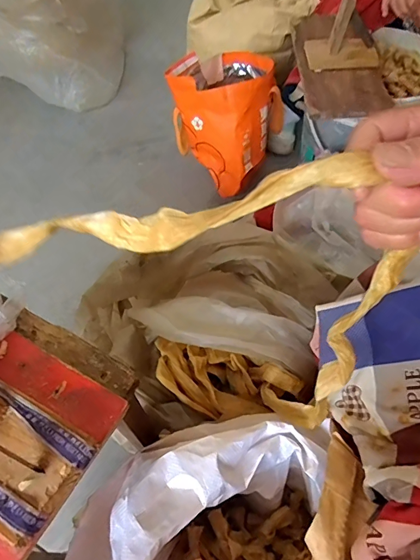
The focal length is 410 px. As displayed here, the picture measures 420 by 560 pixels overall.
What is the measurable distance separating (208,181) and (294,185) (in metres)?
0.902

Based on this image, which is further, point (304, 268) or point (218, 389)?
point (304, 268)

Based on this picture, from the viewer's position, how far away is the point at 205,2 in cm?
124.9

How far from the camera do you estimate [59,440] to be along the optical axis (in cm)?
32.7

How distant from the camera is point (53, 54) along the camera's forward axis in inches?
49.53

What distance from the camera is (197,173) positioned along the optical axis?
3.585ft

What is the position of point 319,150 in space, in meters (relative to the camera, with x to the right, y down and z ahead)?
(0.269, -0.318, 1.004)

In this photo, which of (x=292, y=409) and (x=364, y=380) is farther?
(x=292, y=409)

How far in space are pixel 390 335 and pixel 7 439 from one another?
1.229 ft

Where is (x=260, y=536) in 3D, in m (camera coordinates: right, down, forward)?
(0.062, 0.315, 0.501)

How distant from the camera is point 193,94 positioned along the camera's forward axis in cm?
92.8

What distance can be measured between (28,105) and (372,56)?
42.16 inches

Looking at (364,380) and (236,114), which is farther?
(236,114)

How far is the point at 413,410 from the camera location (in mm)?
395

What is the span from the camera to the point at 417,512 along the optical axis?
320 millimetres

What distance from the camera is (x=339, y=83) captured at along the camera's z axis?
835 mm

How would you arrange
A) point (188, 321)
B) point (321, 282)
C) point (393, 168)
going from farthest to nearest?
point (321, 282)
point (188, 321)
point (393, 168)

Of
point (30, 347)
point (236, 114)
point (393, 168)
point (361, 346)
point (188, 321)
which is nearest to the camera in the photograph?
point (393, 168)

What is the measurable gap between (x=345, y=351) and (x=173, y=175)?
33.48 inches

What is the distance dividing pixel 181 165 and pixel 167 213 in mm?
890

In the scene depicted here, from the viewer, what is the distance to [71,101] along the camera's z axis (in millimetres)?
1337

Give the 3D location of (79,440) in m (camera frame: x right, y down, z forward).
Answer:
(-0.105, 0.129, 0.328)

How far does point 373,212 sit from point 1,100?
5.024 ft
